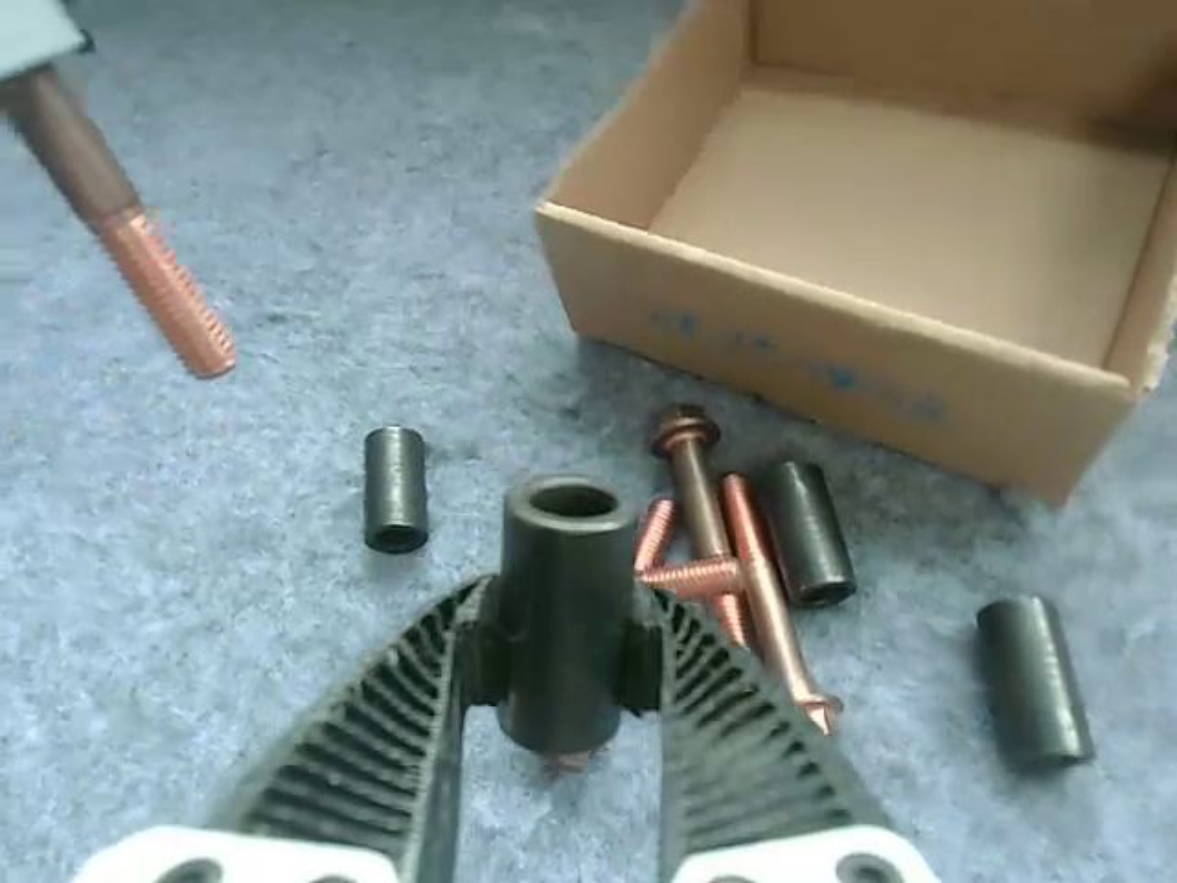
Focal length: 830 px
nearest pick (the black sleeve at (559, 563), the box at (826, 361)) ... black sleeve
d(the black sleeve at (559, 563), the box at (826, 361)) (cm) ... 12.7
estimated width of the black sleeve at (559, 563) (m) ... 0.017
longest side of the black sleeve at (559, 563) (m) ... 0.039
